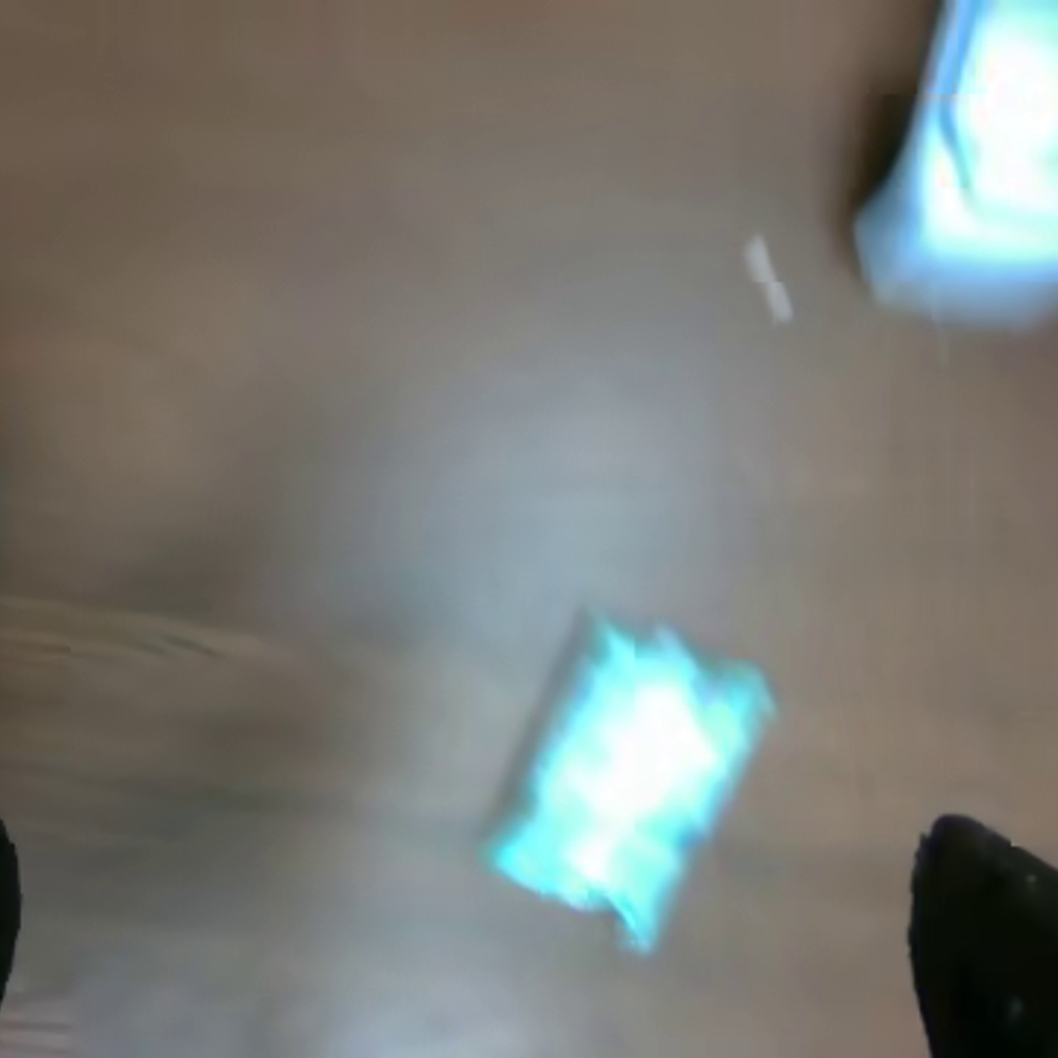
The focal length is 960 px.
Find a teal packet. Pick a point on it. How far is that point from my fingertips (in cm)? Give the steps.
Where the fingertips would meet: pixel (442, 870), depth ≈ 9.5 cm
Teal packet: pixel (659, 709), depth ≈ 41.7 cm
Forward = object depth − fingertip depth = 41.7 − 9.5 = 32.2 cm
Right of the fingertips ≈ 9.2 cm
Down from the fingertips ≈ 4.4 cm
Straight-line distance = √(forward² + right² + down²) = √(32.2² + 9.2² + 4.4²) = 33.8 cm
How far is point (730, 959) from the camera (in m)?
0.45
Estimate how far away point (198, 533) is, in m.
0.43
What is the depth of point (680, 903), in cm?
44.6
